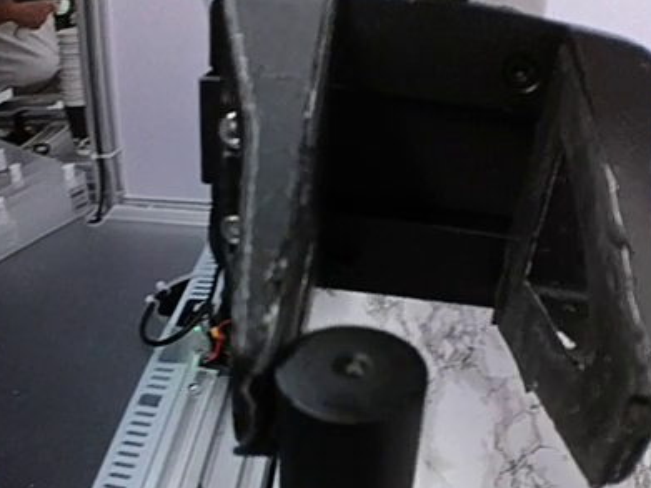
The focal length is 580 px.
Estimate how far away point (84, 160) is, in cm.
70.9
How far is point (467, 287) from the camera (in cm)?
13.0
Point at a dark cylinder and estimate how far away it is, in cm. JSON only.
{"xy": [350, 383], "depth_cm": 5.2}
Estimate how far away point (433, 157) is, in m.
0.119
